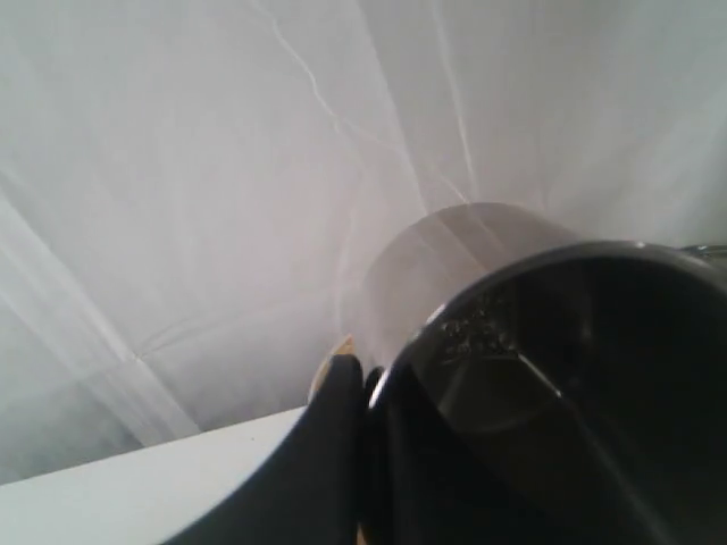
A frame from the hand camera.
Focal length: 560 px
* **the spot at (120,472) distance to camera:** 477 millimeters.
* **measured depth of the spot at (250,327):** 494 millimeters.
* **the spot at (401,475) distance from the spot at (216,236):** 381 millimeters.
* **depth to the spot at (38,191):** 401 millimeters.
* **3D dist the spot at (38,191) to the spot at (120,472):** 244 millimeters.
